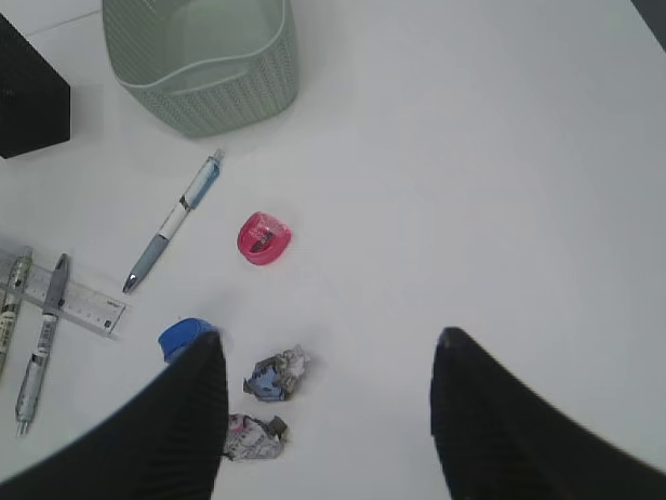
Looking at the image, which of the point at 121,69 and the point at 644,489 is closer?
the point at 644,489

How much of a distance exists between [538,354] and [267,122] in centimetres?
30.3

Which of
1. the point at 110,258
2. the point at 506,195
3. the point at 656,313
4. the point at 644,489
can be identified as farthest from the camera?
the point at 110,258

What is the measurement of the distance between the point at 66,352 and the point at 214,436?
15.39 inches

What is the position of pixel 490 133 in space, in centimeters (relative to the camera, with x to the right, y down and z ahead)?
(13.2, -9.7, 44.4)

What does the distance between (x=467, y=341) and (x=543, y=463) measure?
0.041 meters

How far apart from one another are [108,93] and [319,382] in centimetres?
36.9

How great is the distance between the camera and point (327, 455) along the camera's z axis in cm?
37.7

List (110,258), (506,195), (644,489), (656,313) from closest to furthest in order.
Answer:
1. (644,489)
2. (656,313)
3. (506,195)
4. (110,258)

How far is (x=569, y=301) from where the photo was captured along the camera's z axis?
15.10 inches

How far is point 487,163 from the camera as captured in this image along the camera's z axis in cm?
43.4

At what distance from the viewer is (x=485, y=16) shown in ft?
1.602

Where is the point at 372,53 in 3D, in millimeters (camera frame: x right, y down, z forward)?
(37, -186, 498)

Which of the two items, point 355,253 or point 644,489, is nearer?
point 644,489

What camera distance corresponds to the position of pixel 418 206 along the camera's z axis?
43.2 cm

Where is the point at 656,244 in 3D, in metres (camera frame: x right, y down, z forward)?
(0.233, -0.004, 0.386)

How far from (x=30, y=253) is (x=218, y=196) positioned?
18.0cm

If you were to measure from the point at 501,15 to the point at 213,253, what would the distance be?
338 mm

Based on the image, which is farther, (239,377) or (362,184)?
(362,184)

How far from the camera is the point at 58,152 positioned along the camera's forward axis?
525 millimetres

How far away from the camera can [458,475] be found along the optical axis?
103 millimetres

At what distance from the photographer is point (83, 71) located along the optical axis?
22.10 inches

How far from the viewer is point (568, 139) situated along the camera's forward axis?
42.9cm
